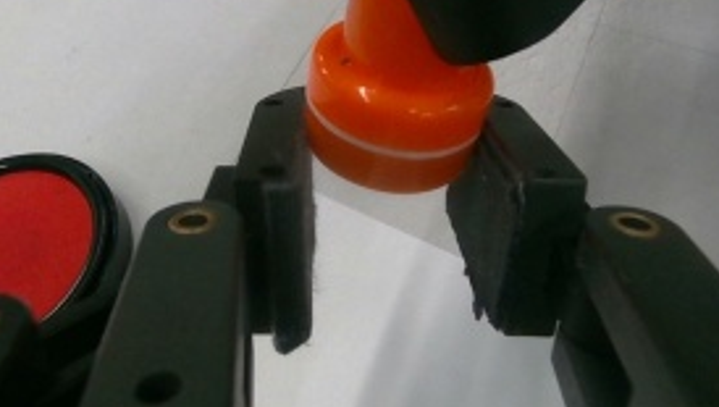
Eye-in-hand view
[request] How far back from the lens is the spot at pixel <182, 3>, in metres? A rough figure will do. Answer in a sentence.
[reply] The spot at pixel <182, 3> has a depth from the camera of 0.23 metres.
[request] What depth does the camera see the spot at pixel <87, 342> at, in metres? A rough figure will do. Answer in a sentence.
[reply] The spot at pixel <87, 342> lies at roughly 0.07 metres from the camera.
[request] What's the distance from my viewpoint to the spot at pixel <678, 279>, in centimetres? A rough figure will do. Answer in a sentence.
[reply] Seen from the camera, the spot at pixel <678, 279> lies at a depth of 6 centimetres.
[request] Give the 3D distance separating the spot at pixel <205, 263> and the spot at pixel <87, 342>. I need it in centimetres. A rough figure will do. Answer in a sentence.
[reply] Measured in 3D, the distance from the spot at pixel <205, 263> to the spot at pixel <87, 342> is 2 centimetres.
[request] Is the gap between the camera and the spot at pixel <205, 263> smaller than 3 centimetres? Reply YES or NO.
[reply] NO.
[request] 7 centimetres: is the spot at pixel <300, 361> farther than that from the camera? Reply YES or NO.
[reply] YES.
